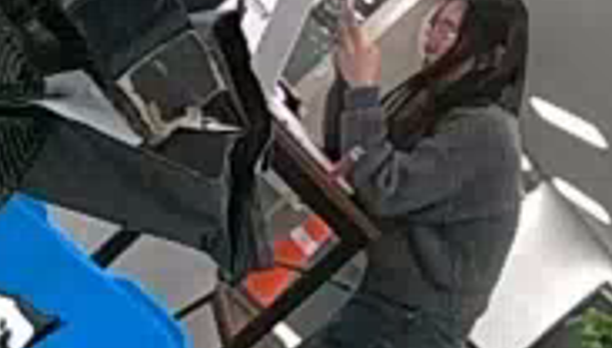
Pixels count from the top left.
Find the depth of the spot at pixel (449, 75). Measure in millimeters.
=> It's about 1526 mm away.
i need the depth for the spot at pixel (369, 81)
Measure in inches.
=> Looks like 58.1 in.
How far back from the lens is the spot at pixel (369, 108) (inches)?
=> Estimated at 56.8 in.
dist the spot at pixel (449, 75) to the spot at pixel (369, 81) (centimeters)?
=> Approximately 18.0 cm.
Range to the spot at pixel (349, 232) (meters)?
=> Close to 1.357 m.
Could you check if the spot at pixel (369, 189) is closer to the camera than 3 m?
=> Yep.
